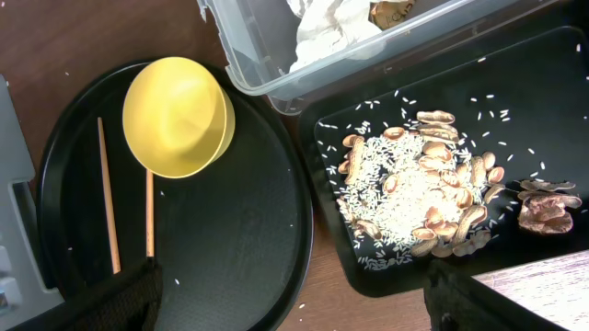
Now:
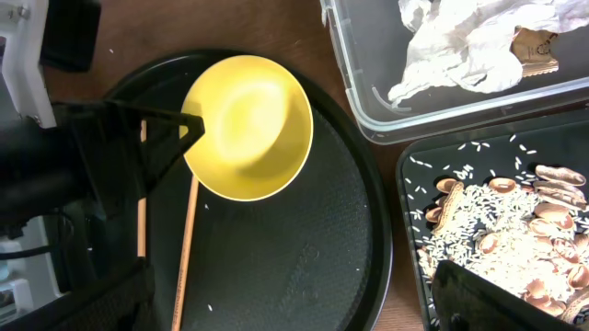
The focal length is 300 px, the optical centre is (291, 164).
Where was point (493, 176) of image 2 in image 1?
[386, 127]
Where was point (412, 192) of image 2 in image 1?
[325, 152]
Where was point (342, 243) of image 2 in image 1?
[276, 205]
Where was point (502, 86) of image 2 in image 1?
[374, 51]
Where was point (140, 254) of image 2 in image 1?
[112, 245]
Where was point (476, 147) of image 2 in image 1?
[369, 105]
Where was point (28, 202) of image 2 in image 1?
moved
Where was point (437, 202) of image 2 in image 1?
[345, 156]
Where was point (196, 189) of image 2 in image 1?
[151, 180]
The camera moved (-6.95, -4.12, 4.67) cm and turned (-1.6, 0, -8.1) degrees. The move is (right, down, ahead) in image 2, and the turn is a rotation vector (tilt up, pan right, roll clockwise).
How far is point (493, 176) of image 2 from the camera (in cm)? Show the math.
Match in image 1: (386, 127)
Lens distortion: small
Without the rotation = (386, 127) rotated by (1.6, 0, 8.1) degrees = (391, 132)
Shift in x = 391 - 493 = -102 px
Pixels from centre = 391 - 291 = 100 px
Depth = (focal length * move right - pixels from centre * move ahead) / shift = (300 * (-6.95) - 100 * 4.67) / (-102) = (-2085 - 467) / (-102) = -2552 / (-102) = 25.0 cm
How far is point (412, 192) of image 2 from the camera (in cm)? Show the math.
Match in image 1: (325, 152)
Lens distortion: small
Without the rotation = (325, 152) rotated by (1.6, 0, 8.1) degrees = (327, 149)
Shift in x = 327 - 412 = -85 px
Pixels from centre = 327 - 291 = 36 px
Depth = (focal length * move right - pixels from centre * move ahead) / shift = (300 * (-6.95) - 36 * 4.67) / (-85) = (-2085 - 168.12) / (-85) = -2253.12 / (-85) = 26.5 cm
